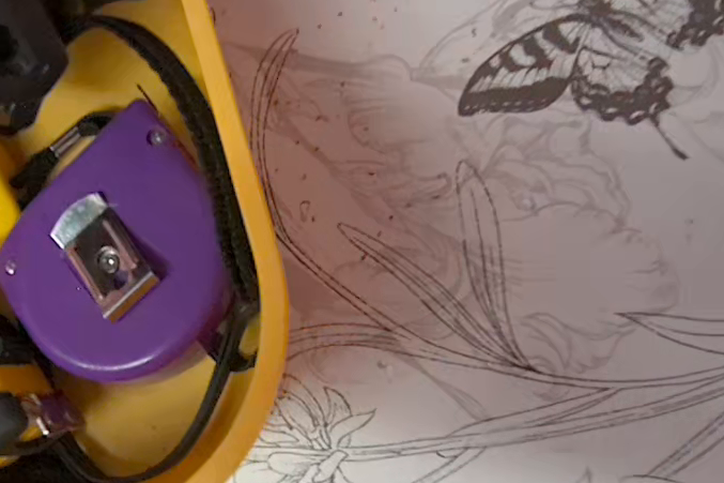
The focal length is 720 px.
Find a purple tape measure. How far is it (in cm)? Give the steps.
Pixel: (114, 285)
Edge pixels: (40, 346), (204, 184)
Size in the image = sqrt((204 - 40)^2 + (346 - 184)^2) = 231 px
True size ≈ 6.5 cm
Distance = focal length * true size / size in the image = 720 * 6.5 / 231 = 20.3 cm
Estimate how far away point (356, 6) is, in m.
0.24
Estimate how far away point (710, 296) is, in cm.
20.5
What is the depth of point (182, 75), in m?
0.20
